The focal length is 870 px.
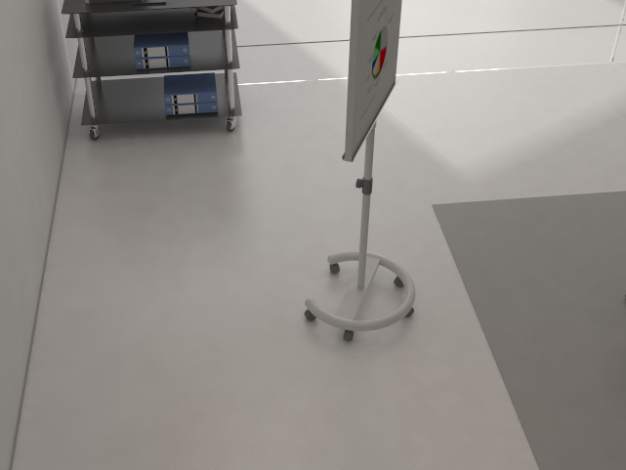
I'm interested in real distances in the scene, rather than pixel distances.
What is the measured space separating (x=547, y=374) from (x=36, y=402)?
223 centimetres

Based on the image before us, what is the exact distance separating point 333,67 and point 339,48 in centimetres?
15

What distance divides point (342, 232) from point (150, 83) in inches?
72.9

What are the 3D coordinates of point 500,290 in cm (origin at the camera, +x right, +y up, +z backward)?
(92, -27, -430)

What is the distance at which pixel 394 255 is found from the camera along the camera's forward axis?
4502mm

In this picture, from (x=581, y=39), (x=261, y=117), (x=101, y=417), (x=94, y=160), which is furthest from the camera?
(x=581, y=39)

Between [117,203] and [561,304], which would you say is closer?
[561,304]

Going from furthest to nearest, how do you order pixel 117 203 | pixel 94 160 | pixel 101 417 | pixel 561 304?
pixel 94 160 > pixel 117 203 > pixel 561 304 > pixel 101 417

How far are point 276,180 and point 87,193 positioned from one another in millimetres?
1088

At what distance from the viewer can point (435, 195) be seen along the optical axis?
4924 millimetres

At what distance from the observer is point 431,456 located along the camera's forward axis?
3507 mm

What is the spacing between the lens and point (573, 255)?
4515 mm

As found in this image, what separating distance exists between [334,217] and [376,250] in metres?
0.36

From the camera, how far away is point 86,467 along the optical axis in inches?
135

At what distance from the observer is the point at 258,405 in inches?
146

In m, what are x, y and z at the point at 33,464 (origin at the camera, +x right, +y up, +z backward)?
(-1.12, -0.92, -3.43)

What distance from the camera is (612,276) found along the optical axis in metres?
4.40

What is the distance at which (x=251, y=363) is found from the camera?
389 cm

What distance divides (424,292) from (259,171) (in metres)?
1.36

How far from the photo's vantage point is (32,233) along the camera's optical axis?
4.18 metres

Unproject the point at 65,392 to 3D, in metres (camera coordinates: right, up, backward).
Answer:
(-1.08, -0.69, -3.73)

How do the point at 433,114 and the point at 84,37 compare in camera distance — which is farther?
the point at 433,114

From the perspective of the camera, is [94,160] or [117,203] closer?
[117,203]
